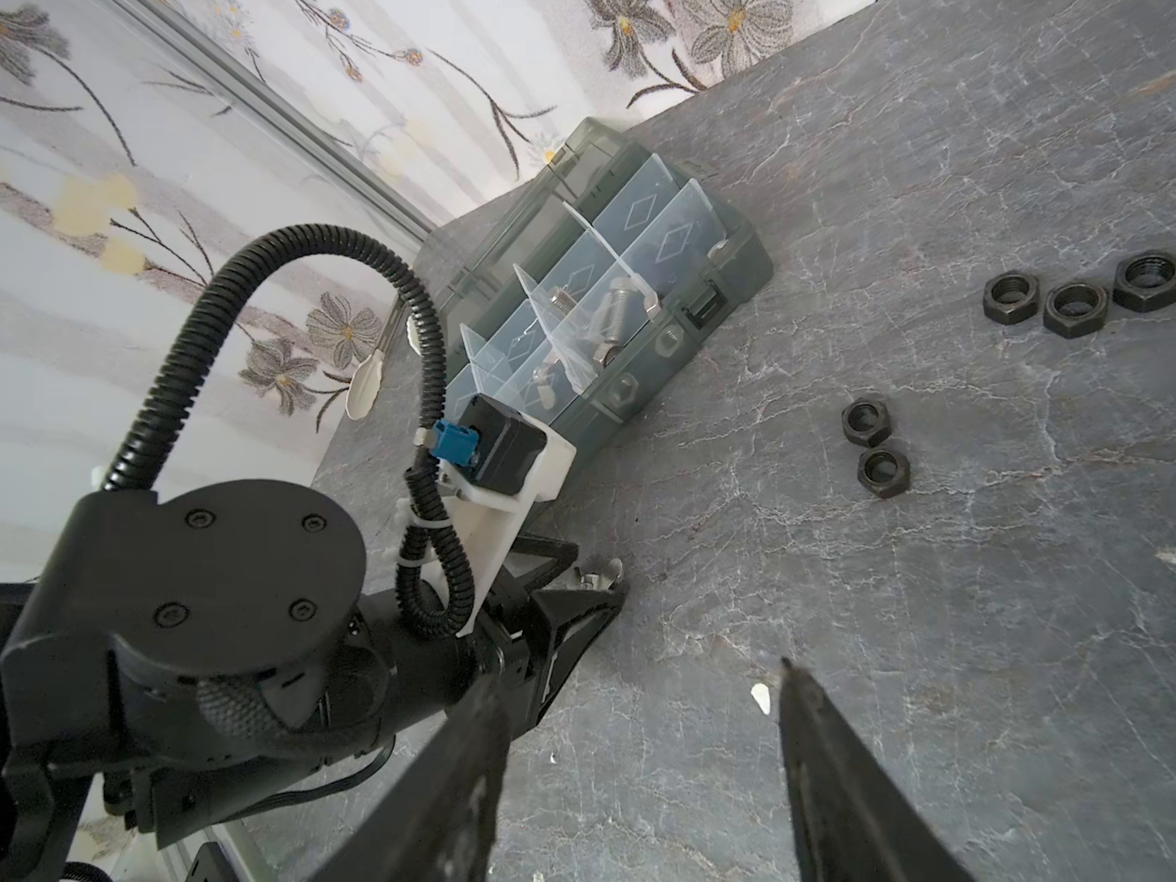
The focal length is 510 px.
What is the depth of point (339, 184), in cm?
77.3
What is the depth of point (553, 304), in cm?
41.2
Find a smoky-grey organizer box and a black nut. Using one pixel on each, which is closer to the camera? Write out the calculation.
Smoky-grey organizer box: pixel (618, 262), depth ≈ 35.8 cm
Black nut: pixel (1152, 272), depth ≈ 21.4 cm
Depths: 21.4 < 35.8
Closer to the camera: black nut
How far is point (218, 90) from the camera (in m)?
0.662
